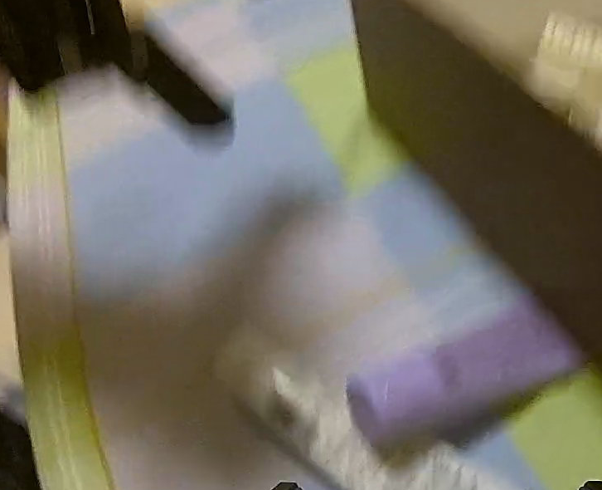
the spot at (593, 349) distance to camera (cm): 23.2
depth to the spot at (295, 357) (cm): 28.1
the spot at (295, 357) ↔ the spot at (228, 173) distance (cm): 13.8
the spot at (357, 363) depth estimate (cm): 27.2
the spot at (294, 139) z distance from camera (cm): 37.9
camera range to the spot at (411, 314) (cm): 28.1
farther from lens, the spot at (523, 95) or the spot at (228, 173): spot at (228, 173)
